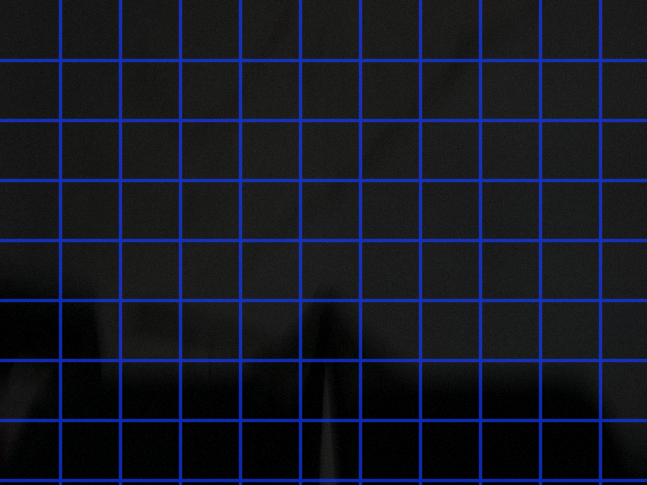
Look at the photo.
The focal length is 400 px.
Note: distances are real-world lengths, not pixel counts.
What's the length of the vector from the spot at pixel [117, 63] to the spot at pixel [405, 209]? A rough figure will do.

33 cm.

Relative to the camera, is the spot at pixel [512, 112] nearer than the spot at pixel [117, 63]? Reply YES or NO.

YES.

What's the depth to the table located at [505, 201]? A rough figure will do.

31 cm.

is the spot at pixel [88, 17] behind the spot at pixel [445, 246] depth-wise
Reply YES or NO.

YES.

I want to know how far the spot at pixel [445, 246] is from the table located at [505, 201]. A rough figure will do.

6 cm.

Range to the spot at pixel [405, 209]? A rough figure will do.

34 cm.

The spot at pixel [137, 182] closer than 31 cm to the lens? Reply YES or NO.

NO.

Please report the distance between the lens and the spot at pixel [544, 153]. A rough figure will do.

30 cm.

